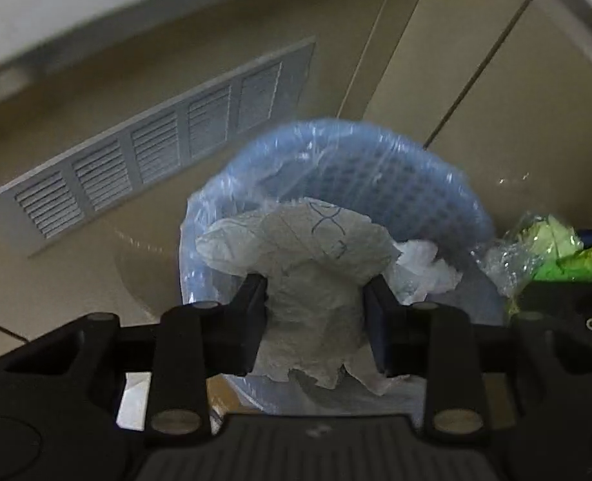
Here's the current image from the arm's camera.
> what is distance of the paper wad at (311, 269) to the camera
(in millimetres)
149 mm
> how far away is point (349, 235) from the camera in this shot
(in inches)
5.9 in
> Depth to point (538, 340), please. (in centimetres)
8.3 cm
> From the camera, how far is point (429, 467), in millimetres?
55 mm
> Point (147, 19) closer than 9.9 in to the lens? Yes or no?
yes
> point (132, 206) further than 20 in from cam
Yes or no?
no
